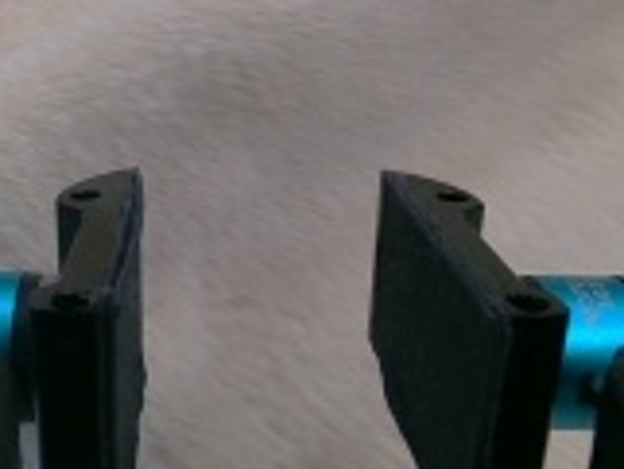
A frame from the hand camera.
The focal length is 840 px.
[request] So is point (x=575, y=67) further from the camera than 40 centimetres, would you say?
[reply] no
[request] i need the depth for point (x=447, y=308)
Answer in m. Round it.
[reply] 0.09 metres
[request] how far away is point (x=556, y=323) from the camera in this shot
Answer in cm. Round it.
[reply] 8 centimetres
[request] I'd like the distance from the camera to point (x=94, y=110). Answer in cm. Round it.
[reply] 16 centimetres
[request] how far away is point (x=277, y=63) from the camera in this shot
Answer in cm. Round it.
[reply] 17 centimetres
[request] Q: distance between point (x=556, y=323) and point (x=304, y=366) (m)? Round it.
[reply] 0.08 metres
